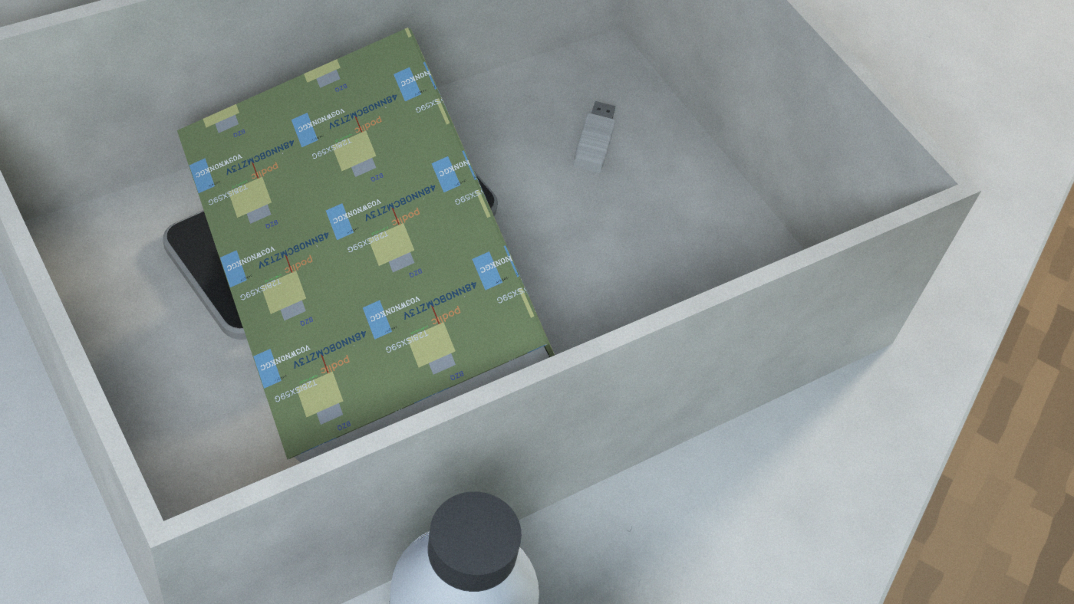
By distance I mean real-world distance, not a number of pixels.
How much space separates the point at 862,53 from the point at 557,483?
1.219 feet

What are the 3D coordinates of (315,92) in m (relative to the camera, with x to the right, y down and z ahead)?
(-0.101, -0.096, 0.624)

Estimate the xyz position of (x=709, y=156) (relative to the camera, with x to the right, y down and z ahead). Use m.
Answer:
(0.096, -0.081, 0.757)

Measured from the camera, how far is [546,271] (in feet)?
2.284

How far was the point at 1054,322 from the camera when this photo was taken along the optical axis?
1773 millimetres

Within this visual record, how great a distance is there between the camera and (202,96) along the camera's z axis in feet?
2.215

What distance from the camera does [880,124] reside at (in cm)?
63.5

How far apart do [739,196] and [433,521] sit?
0.353 metres

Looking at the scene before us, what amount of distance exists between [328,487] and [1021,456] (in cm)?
133.0

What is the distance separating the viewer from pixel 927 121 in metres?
0.799

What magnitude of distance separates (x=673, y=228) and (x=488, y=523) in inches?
12.21

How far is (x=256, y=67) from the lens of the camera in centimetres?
67.9

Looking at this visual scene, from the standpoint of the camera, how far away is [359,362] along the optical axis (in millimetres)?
571

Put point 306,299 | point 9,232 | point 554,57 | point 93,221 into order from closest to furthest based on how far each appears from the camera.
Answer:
point 9,232 → point 306,299 → point 93,221 → point 554,57

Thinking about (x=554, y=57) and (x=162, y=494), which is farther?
(x=554, y=57)

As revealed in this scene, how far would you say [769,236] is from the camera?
0.728 meters

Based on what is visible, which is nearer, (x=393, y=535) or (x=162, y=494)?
(x=393, y=535)
